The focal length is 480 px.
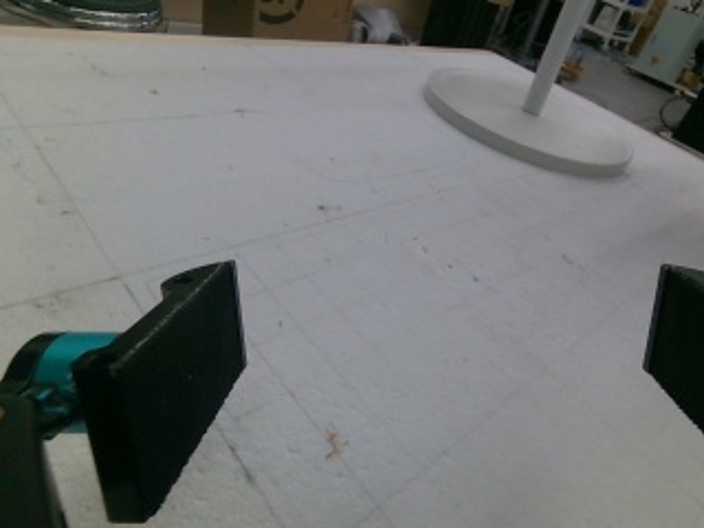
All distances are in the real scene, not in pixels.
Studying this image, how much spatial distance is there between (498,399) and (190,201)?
0.174 meters

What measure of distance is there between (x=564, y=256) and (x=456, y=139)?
15.8cm

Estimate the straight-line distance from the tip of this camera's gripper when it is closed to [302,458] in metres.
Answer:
0.075

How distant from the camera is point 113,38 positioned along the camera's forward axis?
40.5 centimetres

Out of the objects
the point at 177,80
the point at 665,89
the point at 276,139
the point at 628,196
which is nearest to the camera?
the point at 276,139

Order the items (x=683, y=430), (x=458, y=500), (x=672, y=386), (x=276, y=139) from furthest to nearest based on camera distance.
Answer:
(x=276, y=139) > (x=683, y=430) > (x=458, y=500) > (x=672, y=386)

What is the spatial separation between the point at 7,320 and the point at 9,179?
92 mm

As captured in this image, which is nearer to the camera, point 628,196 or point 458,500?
point 458,500

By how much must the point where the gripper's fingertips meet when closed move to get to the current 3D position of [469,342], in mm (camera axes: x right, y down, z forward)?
(32, 27, 96)

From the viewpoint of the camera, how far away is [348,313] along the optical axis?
20.7 cm

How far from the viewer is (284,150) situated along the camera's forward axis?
314 mm

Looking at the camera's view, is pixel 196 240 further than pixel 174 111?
No

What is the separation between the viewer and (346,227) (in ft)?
0.849

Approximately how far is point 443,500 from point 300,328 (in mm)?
83

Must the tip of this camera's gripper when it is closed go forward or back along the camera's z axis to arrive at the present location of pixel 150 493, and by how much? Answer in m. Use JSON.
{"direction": "back", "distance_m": 0.042}

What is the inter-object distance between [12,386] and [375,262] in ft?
0.580

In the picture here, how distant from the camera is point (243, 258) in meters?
0.222

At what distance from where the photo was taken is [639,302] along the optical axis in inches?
10.38

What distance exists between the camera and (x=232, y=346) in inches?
3.84

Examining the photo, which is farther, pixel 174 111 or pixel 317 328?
pixel 174 111

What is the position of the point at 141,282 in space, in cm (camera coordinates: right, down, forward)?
(-8.2, 0.7, 19.7)

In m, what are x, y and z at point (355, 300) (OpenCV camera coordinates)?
(0.002, 0.016, 0.215)

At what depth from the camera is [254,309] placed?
19.8cm

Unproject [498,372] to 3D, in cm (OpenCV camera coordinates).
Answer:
(6.2, 4.6, 19.7)

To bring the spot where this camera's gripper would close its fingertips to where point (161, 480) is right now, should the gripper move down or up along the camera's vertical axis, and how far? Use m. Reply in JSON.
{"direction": "down", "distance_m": 0.024}

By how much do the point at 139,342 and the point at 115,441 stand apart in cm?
1.3

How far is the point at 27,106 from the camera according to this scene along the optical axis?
28.7 centimetres
